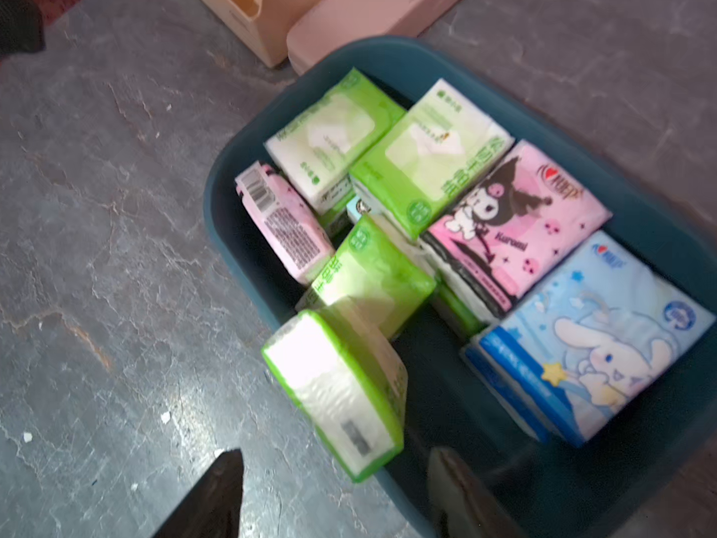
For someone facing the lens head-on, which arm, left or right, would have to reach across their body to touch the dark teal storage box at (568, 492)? right
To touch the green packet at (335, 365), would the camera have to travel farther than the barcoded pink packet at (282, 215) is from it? no
